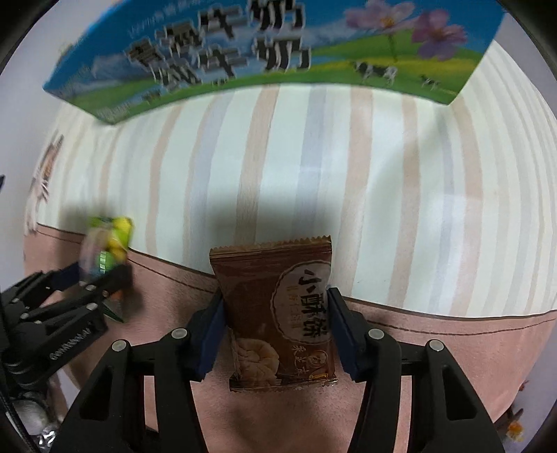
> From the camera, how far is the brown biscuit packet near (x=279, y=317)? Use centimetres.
Approximately 10.1cm.
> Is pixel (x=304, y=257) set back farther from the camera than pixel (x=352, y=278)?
No
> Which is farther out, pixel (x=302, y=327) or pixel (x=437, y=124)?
It would be pixel (x=437, y=124).
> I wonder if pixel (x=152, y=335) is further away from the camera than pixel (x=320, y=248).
Yes
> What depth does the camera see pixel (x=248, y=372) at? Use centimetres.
About 10.0cm.
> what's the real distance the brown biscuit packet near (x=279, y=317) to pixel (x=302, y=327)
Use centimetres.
That's roughly 1.3cm.
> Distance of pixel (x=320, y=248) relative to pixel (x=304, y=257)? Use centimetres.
Close to 0.8cm.
